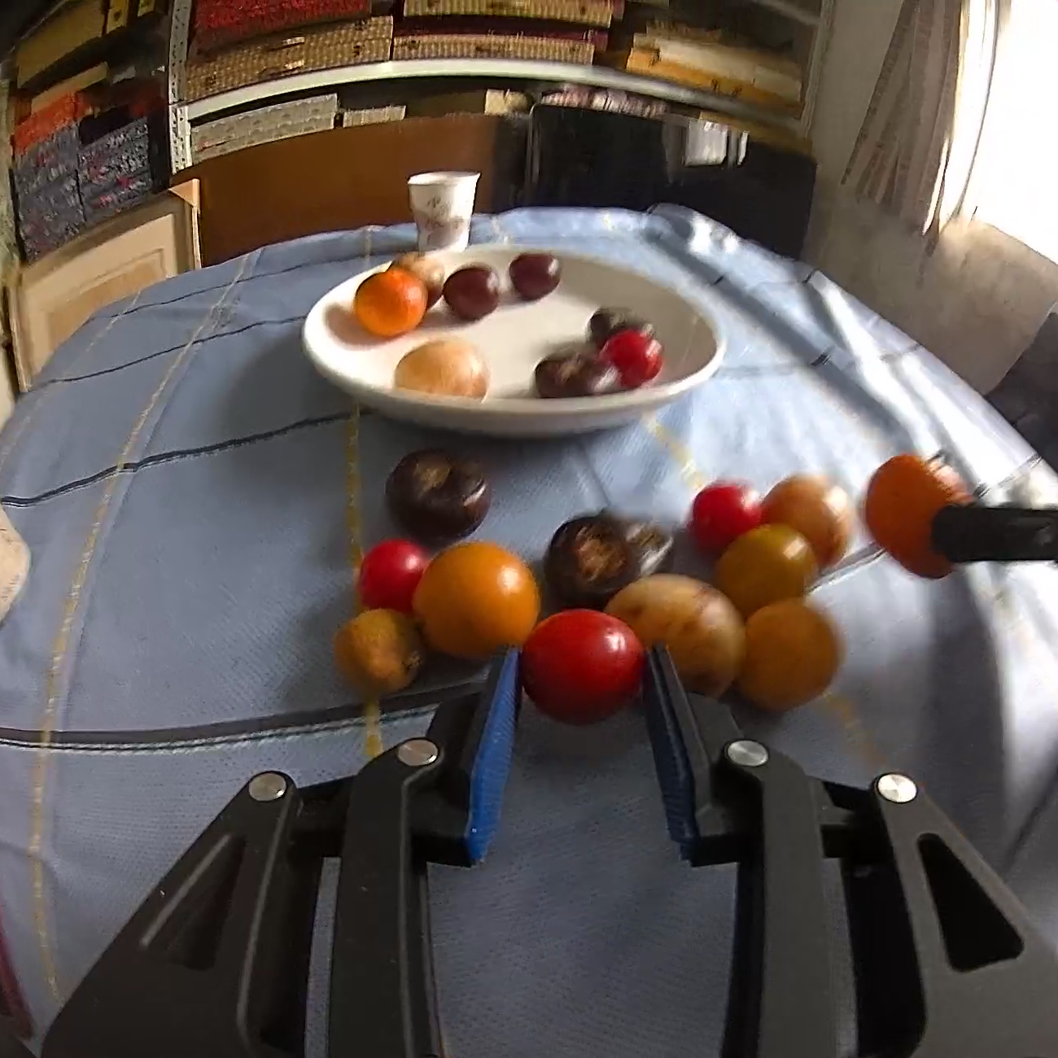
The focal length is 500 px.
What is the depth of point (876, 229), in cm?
117.0
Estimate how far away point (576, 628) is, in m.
0.12
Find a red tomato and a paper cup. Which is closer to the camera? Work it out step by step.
Red tomato: pixel (582, 666), depth ~ 11.3 cm
Paper cup: pixel (443, 211), depth ~ 41.4 cm
Depths: 11.3 < 41.4
Closer: red tomato
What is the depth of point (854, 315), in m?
0.43
